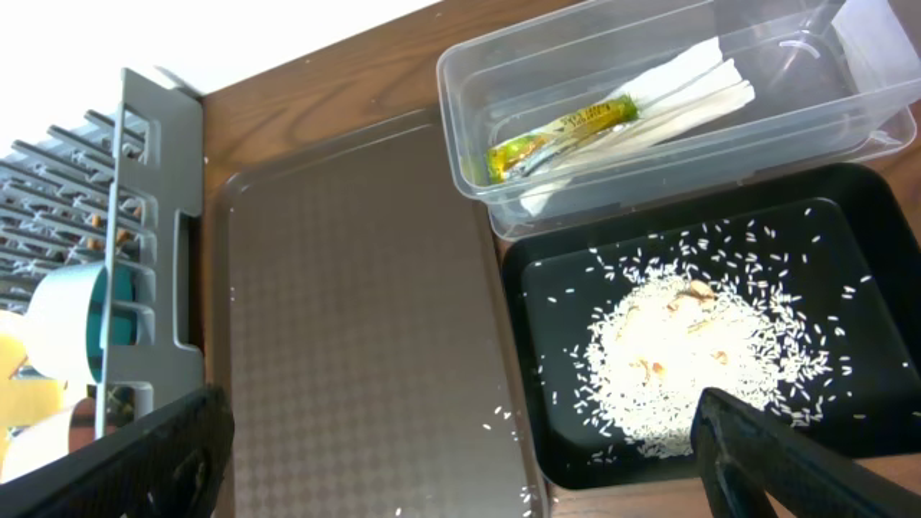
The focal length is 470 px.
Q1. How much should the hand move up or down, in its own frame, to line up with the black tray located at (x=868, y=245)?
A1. Down by 60 mm.

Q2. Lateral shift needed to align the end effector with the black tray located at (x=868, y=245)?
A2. Right by 295 mm.

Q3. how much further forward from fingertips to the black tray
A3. ~237 mm.

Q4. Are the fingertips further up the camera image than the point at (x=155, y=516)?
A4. Yes.

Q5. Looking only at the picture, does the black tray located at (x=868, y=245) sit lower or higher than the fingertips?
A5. Higher.

